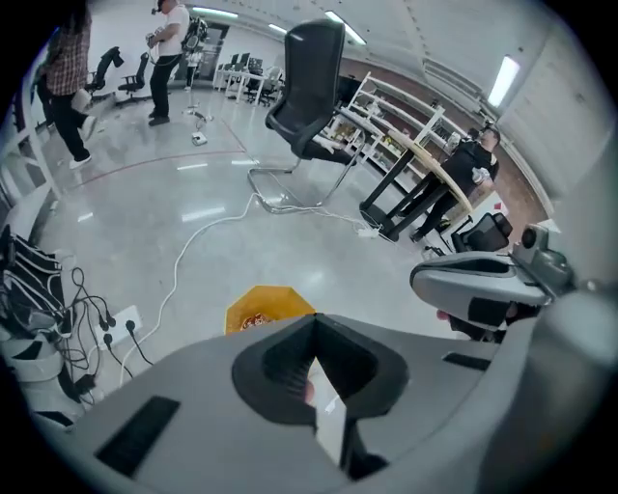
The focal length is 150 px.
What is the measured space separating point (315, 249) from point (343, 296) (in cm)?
32.1

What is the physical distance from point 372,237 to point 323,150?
0.841 metres

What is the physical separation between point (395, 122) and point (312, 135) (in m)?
3.888

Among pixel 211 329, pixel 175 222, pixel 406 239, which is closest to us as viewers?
pixel 211 329

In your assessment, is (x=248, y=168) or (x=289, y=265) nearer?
(x=289, y=265)

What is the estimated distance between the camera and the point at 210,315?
46.5 centimetres

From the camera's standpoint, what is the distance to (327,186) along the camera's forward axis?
1.433m

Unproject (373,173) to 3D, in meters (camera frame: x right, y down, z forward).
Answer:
(1.394, -1.625, 2.898)

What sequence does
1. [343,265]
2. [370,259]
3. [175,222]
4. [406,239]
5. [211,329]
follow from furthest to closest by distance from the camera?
1. [406,239]
2. [370,259]
3. [343,265]
4. [175,222]
5. [211,329]

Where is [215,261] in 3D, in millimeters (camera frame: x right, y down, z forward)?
(-428, 72, 590)

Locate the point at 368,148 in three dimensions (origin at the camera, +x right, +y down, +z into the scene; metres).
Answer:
(1.469, -2.495, 3.150)

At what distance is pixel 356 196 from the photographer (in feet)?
5.284

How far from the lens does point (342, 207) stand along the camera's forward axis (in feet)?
4.281

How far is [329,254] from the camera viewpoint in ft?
2.980

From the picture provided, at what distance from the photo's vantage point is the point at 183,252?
53.7 centimetres

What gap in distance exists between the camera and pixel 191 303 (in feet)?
1.488

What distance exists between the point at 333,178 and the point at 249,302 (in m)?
1.649

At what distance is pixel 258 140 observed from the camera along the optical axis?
148.0cm

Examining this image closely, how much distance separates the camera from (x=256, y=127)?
5.693 ft

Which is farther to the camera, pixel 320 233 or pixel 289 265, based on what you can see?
pixel 320 233

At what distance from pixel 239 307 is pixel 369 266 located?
0.894 m

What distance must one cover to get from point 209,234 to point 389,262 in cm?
129.5

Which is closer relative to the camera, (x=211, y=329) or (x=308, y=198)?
(x=211, y=329)
